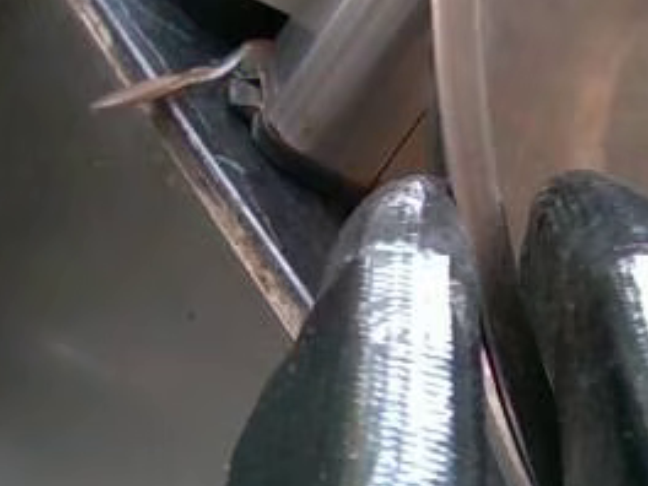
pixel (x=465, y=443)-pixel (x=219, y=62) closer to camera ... Pixel (x=465, y=443).
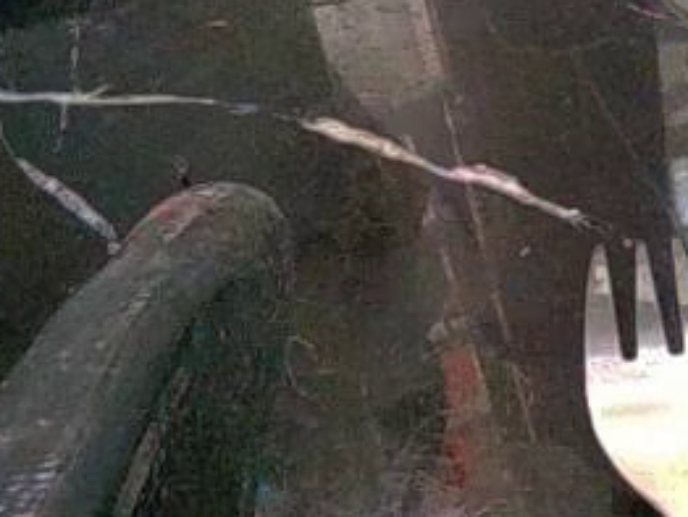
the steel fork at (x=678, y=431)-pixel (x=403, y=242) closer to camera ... The steel fork at (x=678, y=431).
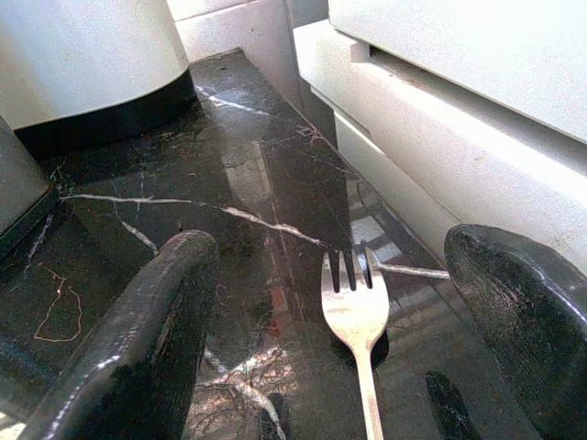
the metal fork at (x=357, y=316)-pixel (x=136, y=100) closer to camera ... The metal fork at (x=357, y=316).
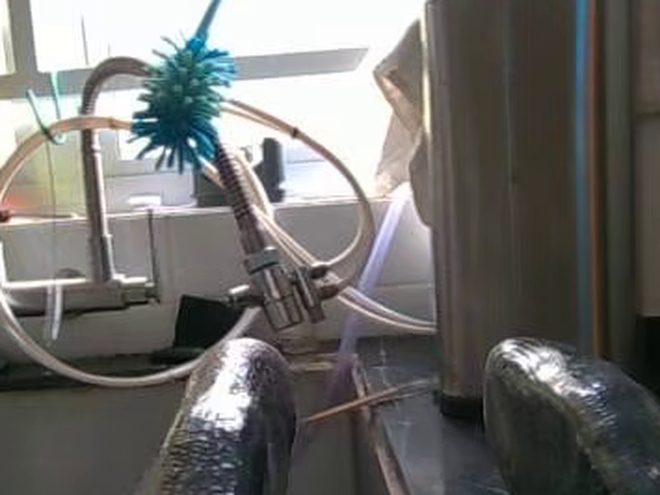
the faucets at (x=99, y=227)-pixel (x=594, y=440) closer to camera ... Pixel (x=594, y=440).
